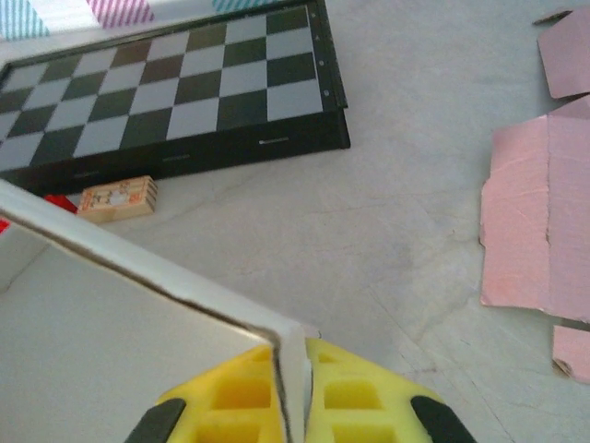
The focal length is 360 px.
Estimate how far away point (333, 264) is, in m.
0.236
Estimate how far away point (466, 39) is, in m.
0.341
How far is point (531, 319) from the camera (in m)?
0.195
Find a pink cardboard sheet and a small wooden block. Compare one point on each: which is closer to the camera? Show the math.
Pink cardboard sheet: pixel (570, 341), depth ≈ 18.5 cm
Small wooden block: pixel (125, 198), depth ≈ 28.4 cm
Comparison: 18.5 < 28.4
Answer: pink cardboard sheet
